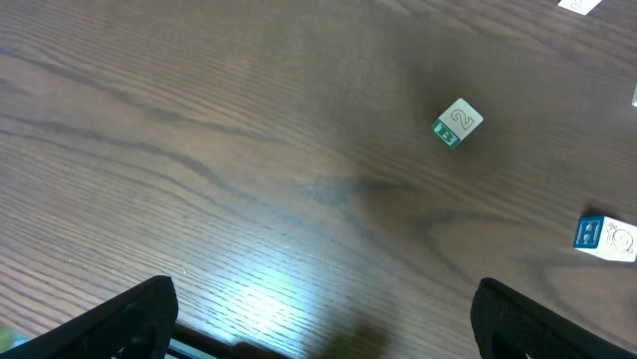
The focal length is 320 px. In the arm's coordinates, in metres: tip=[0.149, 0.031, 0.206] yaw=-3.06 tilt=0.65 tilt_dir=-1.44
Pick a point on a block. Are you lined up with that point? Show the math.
Block: at (604, 235)
Going straight down, the gripper lands at: (328, 258)
Error right in the image ≈ 0.233 m
Error up in the image ≈ 0.021 m
Image right, in the arm's axes = (cos(yaw), sin(yaw)) = (cos(-3.06), sin(-3.06)) = (-0.997, -0.082)
Image up, in the arm's axes = (-sin(yaw), cos(yaw)) = (0.082, -0.997)
Move = error right × image right + error up × image up = 0.233 × (-0.997, -0.082) + 0.021 × (0.082, -0.997) = (-0.231, -0.040) m
New position = tip + move = (0.149, 0.031) + (-0.231, -0.040) = (-0.082, -0.009) m
Distance to move = √((-0.231)² + (-0.040)²) = 0.234 m
Lined up (within 0.02 m)? 0.234 ≥ 0.02, so no
